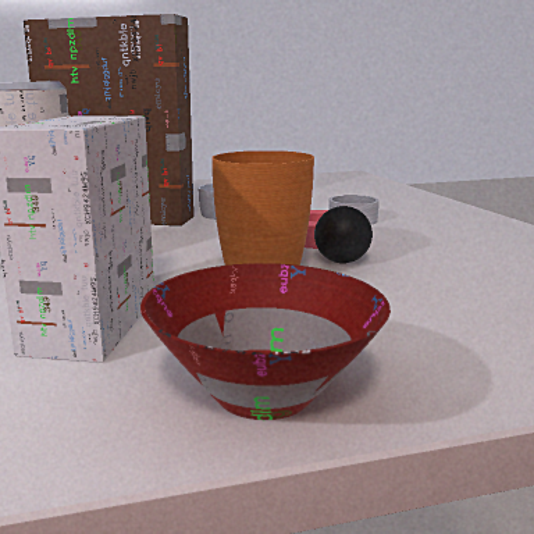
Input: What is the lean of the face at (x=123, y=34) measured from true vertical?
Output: approx. 0°
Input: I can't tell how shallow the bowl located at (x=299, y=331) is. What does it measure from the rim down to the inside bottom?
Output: approx. 1.7 in
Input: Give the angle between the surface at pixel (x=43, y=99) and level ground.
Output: approx. 90°
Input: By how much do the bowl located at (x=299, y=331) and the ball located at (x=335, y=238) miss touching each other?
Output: approx. 5.4 in
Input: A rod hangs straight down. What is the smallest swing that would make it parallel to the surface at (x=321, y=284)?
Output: approx. 32°
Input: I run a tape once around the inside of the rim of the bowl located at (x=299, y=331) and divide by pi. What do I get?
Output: approx. 3.9 in
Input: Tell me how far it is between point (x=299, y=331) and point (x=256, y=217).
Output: approx. 4.5 in
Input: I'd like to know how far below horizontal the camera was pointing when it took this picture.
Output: approx. 18°
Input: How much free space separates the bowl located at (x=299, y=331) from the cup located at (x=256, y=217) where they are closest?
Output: approx. 3.3 in
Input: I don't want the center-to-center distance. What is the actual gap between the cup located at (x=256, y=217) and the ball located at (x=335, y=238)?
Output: approx. 0.6 in
